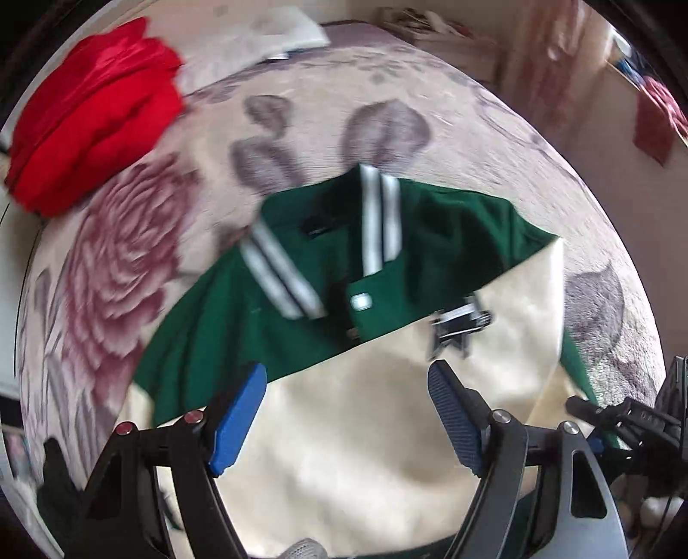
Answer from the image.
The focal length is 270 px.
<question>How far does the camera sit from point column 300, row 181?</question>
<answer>0.306 meters</answer>
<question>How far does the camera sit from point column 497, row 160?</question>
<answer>0.292 meters</answer>
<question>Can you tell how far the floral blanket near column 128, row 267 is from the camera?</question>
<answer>0.307 meters</answer>
